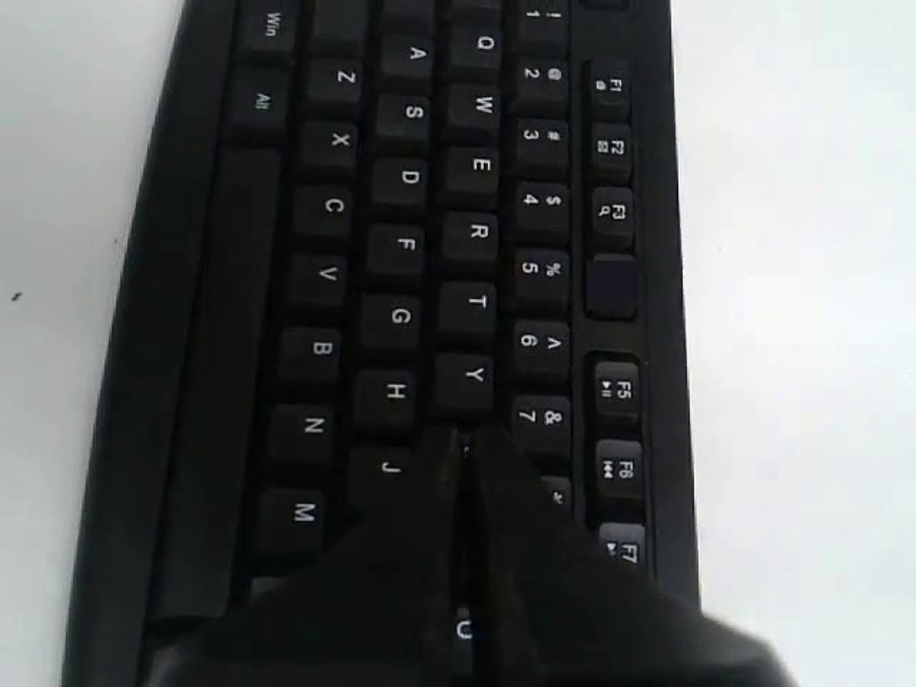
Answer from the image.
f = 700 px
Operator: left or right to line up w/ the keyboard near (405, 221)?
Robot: I'm going with left.
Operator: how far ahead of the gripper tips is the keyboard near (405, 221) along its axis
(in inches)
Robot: Around 3.2 in to go.
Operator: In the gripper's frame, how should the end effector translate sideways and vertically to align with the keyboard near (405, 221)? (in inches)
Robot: Shift 0.6 in to the left and 1.3 in up.
